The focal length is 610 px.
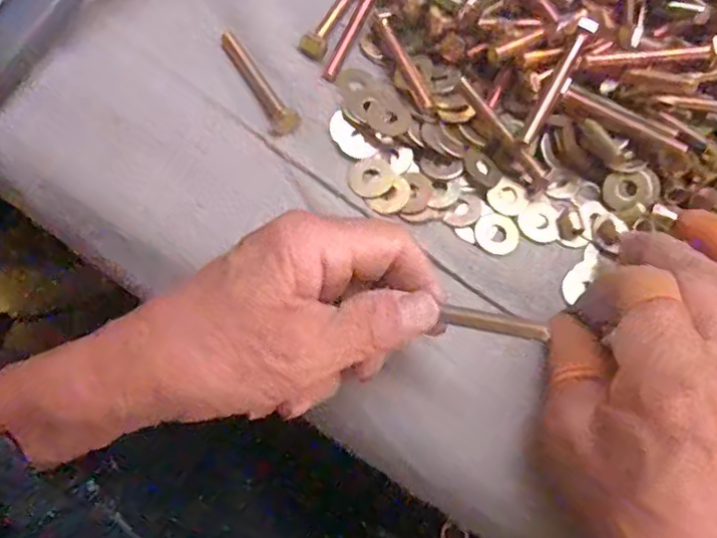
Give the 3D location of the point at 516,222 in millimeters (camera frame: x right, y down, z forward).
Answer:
(76, -22, 292)

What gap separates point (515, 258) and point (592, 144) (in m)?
0.069

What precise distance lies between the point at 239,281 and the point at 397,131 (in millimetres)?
131

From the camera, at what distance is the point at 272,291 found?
19.8 centimetres

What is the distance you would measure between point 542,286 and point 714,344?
0.277 feet

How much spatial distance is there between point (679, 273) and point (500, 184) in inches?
3.80

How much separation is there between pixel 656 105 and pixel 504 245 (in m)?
0.100

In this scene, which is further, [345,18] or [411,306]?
[345,18]

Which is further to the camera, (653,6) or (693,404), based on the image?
(653,6)

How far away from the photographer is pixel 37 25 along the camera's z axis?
288mm

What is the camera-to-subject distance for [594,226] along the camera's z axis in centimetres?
29.2

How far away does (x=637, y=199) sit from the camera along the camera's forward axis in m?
0.288

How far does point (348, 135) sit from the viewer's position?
296 mm

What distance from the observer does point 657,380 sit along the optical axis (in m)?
0.199

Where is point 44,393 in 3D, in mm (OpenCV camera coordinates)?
(-107, 42, 206)

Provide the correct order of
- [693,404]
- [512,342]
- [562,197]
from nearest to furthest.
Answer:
[693,404], [512,342], [562,197]

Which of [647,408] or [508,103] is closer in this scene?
[647,408]

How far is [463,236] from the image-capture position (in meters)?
0.286

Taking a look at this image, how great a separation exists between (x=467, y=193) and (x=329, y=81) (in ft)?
0.299

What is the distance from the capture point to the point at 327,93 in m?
0.306

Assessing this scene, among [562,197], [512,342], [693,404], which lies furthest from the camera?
[562,197]

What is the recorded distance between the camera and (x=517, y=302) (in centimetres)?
27.2

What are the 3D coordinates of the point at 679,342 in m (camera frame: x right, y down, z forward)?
(0.105, 0.024, 0.200)
